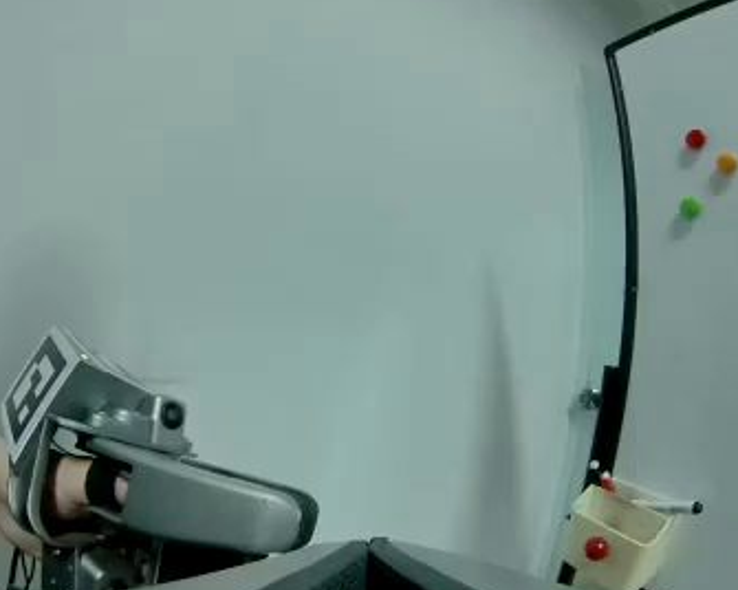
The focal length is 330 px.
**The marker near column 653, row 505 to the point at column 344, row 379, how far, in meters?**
0.602 m

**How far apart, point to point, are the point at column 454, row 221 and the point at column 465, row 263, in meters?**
0.114 m

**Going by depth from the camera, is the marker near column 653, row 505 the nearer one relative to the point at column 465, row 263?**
yes

